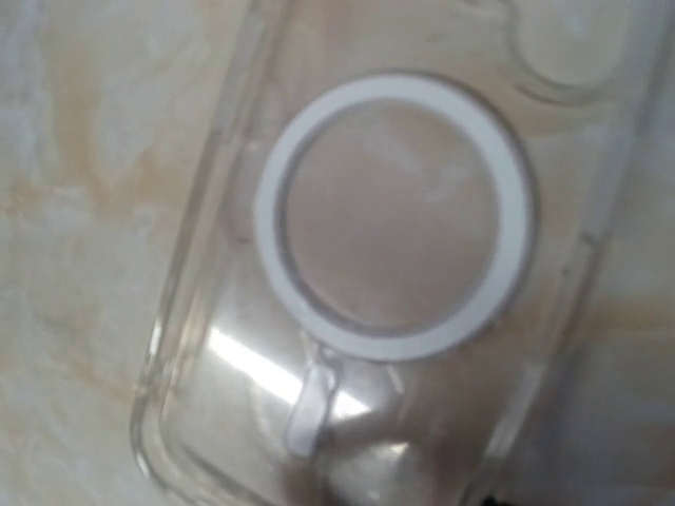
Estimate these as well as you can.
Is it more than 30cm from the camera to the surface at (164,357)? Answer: Nope
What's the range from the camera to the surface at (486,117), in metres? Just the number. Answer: 0.095
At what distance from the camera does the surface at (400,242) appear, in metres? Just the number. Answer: 0.102
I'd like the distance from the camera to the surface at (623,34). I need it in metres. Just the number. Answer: 0.085
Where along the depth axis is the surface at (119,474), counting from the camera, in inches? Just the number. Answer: 5.3
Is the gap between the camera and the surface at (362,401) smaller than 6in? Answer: Yep
